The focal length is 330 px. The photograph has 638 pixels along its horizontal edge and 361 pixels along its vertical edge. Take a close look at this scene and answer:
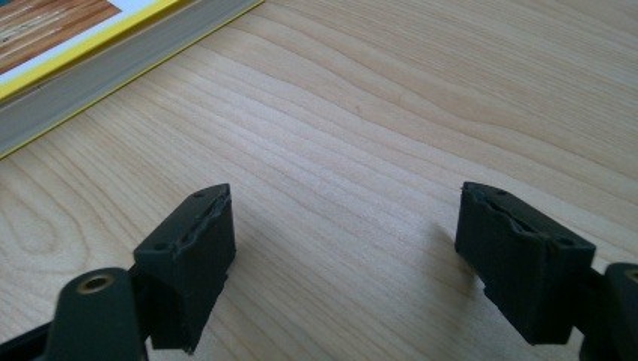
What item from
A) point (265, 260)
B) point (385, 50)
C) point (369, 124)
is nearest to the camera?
point (265, 260)

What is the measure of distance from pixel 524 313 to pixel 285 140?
0.303 feet

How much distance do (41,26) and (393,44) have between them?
0.151 meters

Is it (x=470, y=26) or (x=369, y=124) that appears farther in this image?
(x=470, y=26)

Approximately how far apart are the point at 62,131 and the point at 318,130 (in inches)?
3.99

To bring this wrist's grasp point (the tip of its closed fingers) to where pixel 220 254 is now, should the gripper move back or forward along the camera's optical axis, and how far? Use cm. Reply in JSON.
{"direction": "back", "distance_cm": 3.4}

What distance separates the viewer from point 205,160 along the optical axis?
4.81 inches

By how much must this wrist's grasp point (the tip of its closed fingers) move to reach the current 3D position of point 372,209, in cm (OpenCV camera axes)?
(1.0, 0.4, 0.0)

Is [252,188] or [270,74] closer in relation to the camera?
[252,188]

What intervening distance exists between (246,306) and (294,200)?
0.037m

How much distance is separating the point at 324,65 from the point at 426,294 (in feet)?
0.340

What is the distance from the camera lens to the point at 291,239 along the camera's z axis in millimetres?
107

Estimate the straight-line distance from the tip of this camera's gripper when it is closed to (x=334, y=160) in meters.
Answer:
0.018

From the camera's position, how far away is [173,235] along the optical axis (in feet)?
0.210

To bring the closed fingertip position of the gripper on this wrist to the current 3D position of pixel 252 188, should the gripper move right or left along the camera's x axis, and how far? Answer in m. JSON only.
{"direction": "left", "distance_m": 0.032}

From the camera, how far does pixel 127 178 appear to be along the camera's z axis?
0.118 metres

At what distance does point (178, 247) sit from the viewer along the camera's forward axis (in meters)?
0.061

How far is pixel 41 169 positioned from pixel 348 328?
0.404 feet

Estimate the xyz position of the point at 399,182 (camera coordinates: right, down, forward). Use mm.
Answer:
(29, 1, 118)

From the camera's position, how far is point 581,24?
6.41 inches

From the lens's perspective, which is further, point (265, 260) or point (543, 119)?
point (543, 119)

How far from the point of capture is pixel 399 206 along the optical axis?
4.46 inches

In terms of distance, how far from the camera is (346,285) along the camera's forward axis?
0.100 m

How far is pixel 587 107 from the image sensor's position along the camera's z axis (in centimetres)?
13.6

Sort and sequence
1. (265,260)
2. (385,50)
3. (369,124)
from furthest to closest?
(385,50) → (369,124) → (265,260)

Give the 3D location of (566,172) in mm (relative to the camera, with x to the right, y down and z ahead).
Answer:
(92, -3, 121)

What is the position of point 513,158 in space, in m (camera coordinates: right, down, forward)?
(0.074, -0.008, 0.123)
